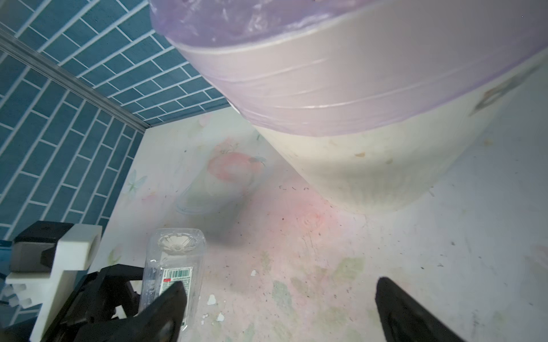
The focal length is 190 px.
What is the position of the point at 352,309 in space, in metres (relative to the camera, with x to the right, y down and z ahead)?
(0.108, 0.176, 0.275)

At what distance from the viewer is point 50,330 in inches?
6.26

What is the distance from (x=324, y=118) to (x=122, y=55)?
0.635m

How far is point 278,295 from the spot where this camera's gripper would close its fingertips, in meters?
0.266

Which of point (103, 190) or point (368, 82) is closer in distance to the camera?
point (368, 82)

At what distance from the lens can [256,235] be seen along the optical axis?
0.384 m

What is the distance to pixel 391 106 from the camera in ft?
0.278

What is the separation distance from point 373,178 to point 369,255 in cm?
18.0

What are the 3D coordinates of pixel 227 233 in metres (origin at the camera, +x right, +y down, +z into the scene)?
(-0.105, 0.114, 0.414)

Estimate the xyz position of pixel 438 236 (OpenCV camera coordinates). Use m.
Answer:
(0.223, 0.076, 0.265)

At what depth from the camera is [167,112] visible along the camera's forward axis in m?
0.688

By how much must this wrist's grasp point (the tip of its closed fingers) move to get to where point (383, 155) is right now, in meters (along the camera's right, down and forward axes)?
(0.068, -0.064, 0.029)

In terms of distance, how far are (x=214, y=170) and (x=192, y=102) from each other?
27.0 cm

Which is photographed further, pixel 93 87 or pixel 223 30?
pixel 93 87

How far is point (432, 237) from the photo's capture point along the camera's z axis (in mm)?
267

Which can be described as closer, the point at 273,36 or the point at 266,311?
the point at 273,36

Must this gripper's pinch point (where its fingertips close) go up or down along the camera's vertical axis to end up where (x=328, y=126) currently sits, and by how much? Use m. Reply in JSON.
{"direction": "up", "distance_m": 0.076}

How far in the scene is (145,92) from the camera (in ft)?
2.008

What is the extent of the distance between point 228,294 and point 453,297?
0.340 m

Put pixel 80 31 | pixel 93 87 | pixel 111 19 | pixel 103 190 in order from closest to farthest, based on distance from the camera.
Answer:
pixel 111 19, pixel 80 31, pixel 93 87, pixel 103 190

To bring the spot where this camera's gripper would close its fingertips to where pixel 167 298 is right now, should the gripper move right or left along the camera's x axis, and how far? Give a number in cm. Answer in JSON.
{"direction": "left", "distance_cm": 4.6}

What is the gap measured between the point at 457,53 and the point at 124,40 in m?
0.634

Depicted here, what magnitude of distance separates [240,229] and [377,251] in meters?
0.254

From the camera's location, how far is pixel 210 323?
355mm

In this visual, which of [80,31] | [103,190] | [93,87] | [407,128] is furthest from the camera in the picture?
[103,190]

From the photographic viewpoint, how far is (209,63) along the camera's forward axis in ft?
0.287

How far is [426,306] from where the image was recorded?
244 millimetres
